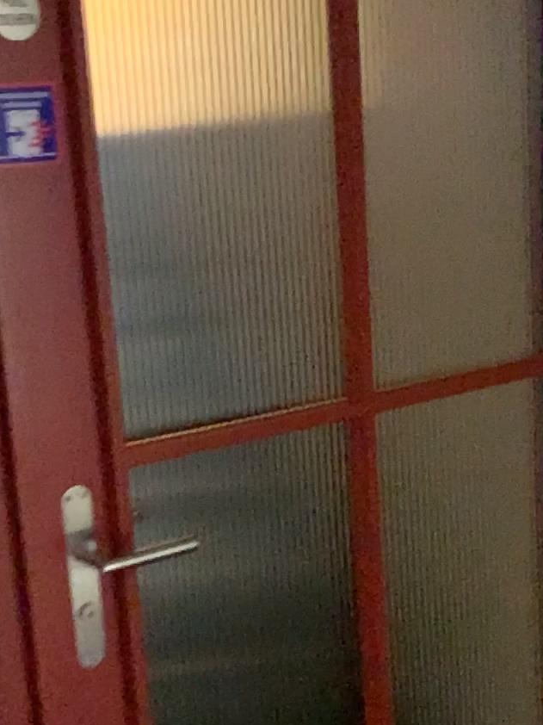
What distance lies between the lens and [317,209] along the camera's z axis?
6.01 ft

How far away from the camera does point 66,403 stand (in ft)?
5.27

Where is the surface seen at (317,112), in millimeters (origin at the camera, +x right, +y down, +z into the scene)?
(59, -325, 1818)

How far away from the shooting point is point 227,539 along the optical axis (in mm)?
1808

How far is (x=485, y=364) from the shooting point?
2323mm

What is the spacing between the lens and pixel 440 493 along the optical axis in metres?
2.49

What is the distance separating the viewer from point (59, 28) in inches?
61.3

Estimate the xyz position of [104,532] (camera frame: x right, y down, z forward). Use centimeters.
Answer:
(-20, 21, 164)

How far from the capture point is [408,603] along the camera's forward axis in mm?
2555

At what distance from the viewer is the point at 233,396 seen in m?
1.78

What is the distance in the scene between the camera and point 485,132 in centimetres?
235
